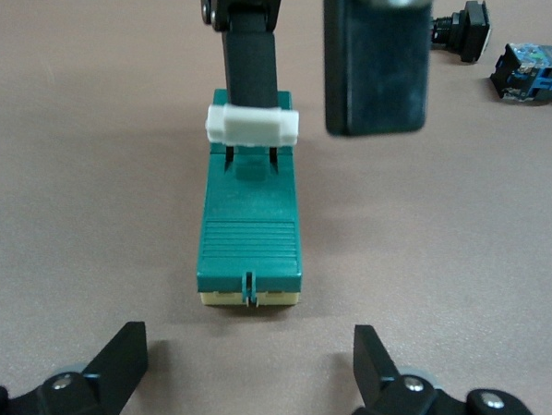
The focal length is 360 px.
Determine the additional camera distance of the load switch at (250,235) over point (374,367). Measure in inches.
about 1.5 inches

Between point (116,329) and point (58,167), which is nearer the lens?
point (116,329)

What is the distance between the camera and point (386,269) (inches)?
about 7.1 inches

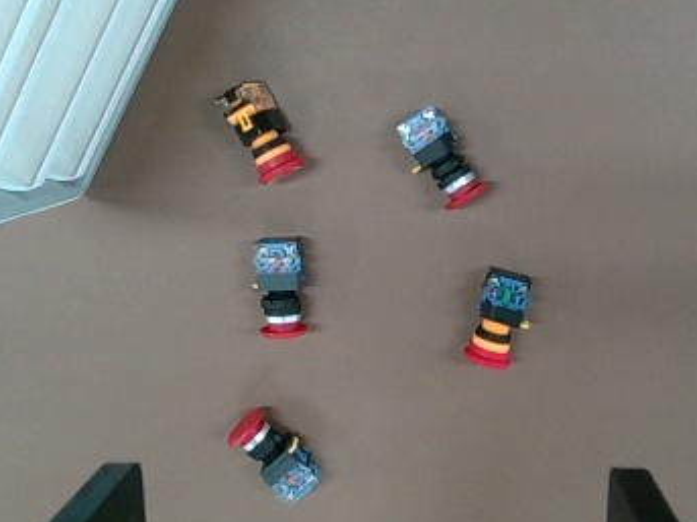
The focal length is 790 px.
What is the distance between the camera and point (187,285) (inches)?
about 26.2 inches

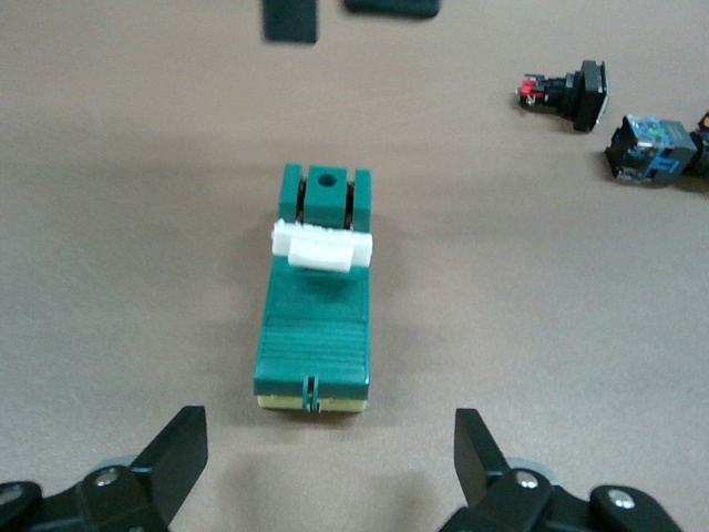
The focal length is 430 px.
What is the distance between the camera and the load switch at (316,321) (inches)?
about 6.8 inches

